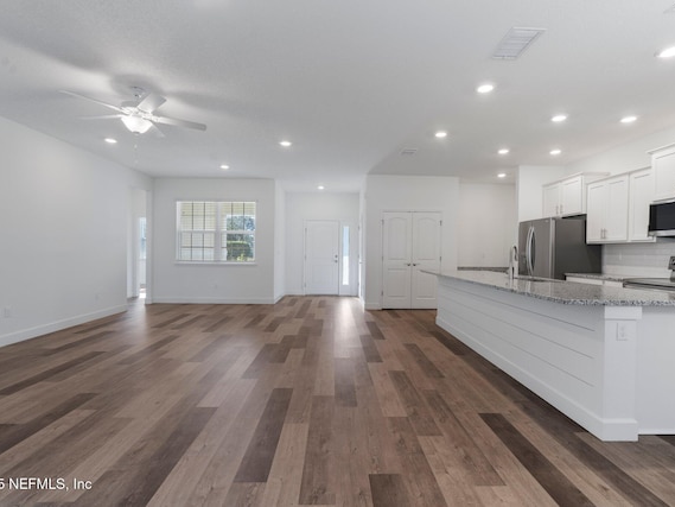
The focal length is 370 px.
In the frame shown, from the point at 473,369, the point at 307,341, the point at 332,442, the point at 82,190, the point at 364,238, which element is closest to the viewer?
the point at 332,442

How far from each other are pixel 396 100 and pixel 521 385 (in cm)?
294

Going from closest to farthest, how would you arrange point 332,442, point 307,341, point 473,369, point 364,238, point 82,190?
point 332,442 < point 473,369 < point 307,341 < point 82,190 < point 364,238

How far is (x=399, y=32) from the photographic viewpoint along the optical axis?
2587 millimetres

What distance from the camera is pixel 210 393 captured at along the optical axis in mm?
3006

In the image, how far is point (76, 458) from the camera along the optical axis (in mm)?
2058

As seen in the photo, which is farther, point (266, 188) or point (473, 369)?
point (266, 188)

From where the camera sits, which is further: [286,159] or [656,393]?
[286,159]

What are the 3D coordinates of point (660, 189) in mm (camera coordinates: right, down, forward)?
(3644, -722, 4162)

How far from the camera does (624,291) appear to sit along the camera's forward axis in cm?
279

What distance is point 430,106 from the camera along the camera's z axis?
3.90 m

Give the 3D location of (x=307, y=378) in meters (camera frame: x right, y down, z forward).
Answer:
(-0.27, 1.13, 3.37)

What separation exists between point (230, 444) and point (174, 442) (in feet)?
1.12

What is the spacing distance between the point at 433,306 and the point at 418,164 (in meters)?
2.87

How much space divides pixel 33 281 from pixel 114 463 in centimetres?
410

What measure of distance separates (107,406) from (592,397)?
338 centimetres

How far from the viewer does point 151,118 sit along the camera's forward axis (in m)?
3.68

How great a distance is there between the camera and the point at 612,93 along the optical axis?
3.51 m

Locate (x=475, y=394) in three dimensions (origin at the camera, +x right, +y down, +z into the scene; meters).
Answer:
(1.12, 1.15, 3.01)

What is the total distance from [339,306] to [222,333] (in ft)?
10.1

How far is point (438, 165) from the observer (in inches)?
259

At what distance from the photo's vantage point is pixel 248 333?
522 centimetres

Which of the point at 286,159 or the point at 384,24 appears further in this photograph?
the point at 286,159
